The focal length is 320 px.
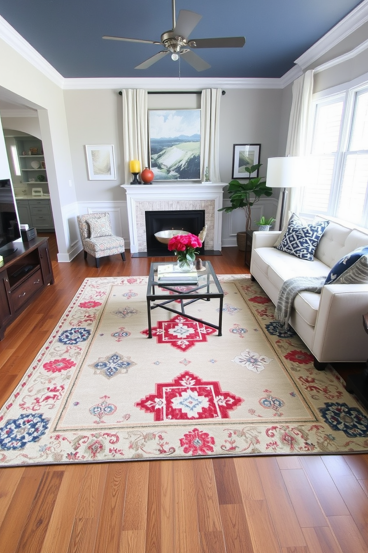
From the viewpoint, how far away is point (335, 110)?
3.93 metres

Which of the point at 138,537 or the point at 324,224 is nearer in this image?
the point at 138,537

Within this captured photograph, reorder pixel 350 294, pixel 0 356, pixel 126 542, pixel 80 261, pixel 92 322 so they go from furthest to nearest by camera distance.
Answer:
1. pixel 80 261
2. pixel 92 322
3. pixel 0 356
4. pixel 350 294
5. pixel 126 542

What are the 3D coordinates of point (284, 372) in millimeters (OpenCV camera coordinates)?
(779, 746, 2471)

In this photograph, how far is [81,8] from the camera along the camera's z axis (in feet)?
9.47

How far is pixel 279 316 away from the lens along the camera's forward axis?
295cm

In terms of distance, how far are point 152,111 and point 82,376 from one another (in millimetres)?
4515

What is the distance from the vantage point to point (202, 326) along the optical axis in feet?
10.3

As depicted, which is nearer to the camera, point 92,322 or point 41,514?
point 41,514

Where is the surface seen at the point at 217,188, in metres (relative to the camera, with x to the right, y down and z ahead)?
(0.58, -1.50, 5.48)

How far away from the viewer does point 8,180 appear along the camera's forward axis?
3482 millimetres

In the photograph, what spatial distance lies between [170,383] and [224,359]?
0.54 metres

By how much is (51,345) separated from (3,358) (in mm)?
385

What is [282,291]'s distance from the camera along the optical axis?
2.94m

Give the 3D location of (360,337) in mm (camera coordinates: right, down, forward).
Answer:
(1280, 443, 2318)

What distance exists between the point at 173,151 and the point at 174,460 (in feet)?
16.0

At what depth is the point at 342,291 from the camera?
2228mm

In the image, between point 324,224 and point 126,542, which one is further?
point 324,224

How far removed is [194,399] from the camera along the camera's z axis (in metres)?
2.19

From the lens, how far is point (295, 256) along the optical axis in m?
3.73

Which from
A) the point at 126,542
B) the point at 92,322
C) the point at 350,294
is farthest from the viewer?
the point at 92,322

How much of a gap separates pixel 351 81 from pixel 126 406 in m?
3.88

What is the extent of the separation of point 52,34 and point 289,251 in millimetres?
3512
